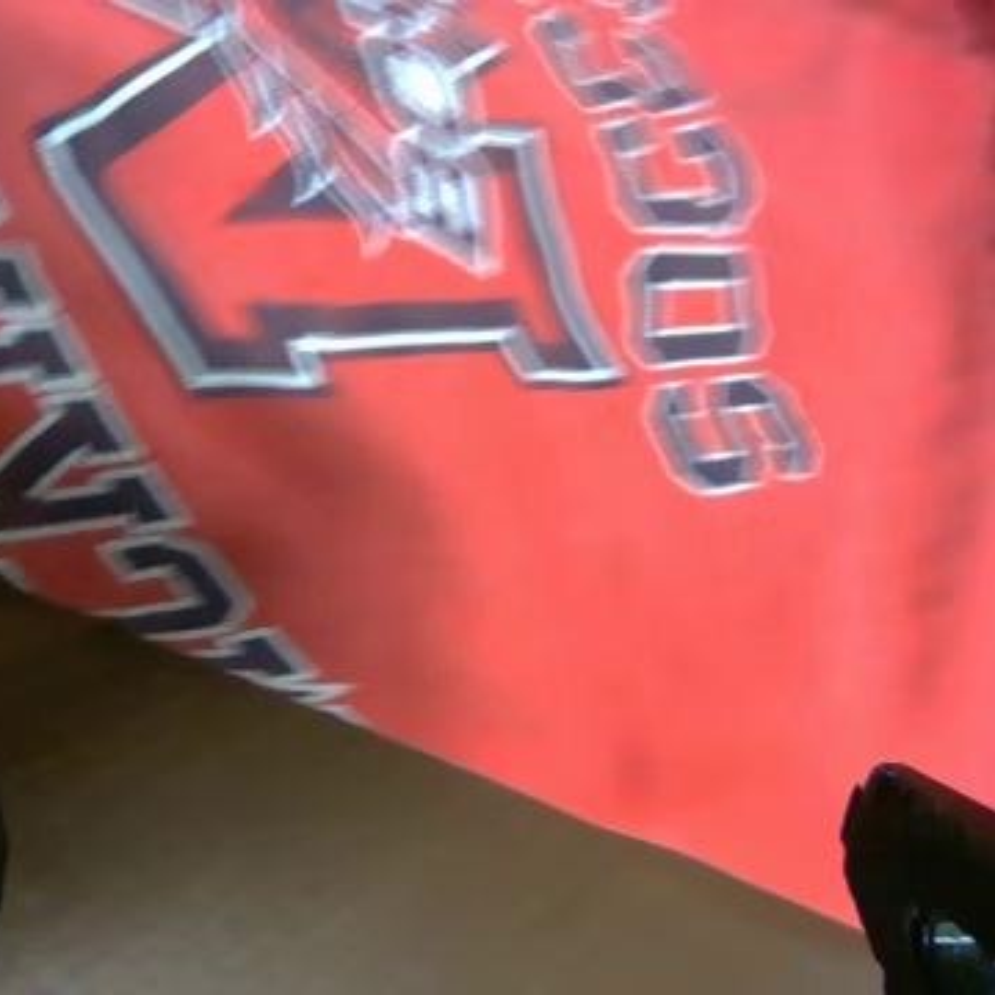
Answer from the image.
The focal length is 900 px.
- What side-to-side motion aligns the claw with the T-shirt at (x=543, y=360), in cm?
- Right by 2.7 cm
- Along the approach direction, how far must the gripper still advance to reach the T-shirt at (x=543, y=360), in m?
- Approx. 0.133 m
